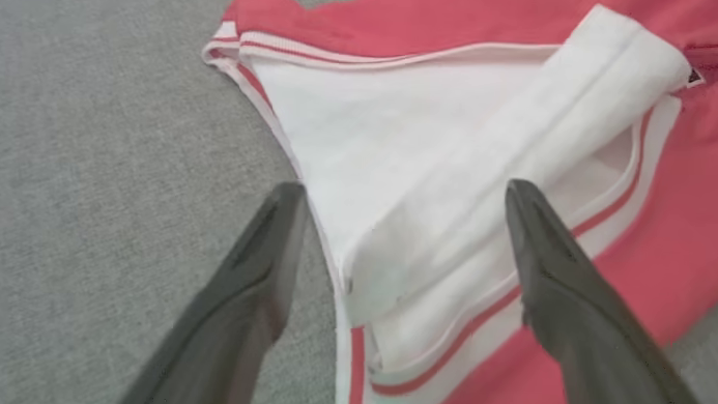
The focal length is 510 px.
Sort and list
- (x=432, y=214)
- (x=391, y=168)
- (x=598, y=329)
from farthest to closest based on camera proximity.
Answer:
(x=391, y=168), (x=432, y=214), (x=598, y=329)

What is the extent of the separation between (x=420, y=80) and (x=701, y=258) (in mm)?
112

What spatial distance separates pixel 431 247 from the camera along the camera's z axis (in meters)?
0.14

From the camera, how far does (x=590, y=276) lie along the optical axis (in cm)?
7.8

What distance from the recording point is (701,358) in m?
0.16

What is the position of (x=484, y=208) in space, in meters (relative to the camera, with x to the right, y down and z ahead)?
(0.036, 0.002, 0.141)

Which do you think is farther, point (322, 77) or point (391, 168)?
point (322, 77)

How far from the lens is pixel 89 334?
0.502ft

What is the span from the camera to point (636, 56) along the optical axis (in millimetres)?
154

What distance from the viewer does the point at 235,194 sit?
17.6 centimetres

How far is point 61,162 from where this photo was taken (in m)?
0.18

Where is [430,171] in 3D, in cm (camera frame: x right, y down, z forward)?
(2.1, -0.9, 14.9)

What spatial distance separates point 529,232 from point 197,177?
12.6cm

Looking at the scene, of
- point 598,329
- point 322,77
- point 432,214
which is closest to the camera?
point 598,329

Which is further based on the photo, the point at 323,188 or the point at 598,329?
the point at 323,188

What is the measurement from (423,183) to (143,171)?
0.10 meters

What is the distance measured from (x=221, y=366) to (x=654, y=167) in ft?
0.50

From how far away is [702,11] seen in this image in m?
0.20

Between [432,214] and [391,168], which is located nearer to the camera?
[432,214]

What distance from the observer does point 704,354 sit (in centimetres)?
15.7

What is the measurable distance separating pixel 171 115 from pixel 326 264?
0.09 metres

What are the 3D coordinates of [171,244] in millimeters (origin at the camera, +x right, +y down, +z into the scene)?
(-59, 13, 167)

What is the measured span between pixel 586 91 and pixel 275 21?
0.12 m
